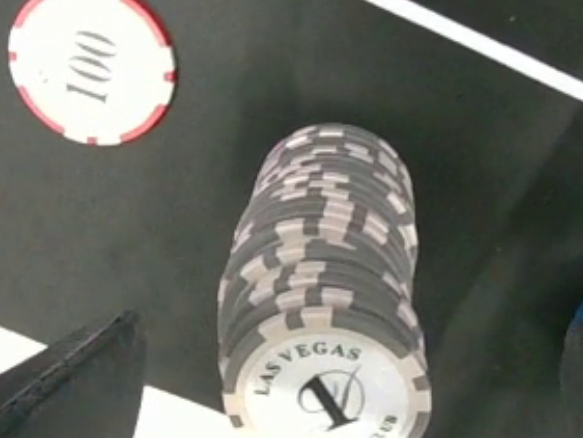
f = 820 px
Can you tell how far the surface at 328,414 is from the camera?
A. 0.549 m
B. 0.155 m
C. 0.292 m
B

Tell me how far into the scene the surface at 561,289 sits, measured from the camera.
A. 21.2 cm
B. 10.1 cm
A

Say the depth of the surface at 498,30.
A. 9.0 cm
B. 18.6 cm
B

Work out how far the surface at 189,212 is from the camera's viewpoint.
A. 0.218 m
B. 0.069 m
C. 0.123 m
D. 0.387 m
A

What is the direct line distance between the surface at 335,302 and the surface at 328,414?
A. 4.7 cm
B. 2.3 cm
B

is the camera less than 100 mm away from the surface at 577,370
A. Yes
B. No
B

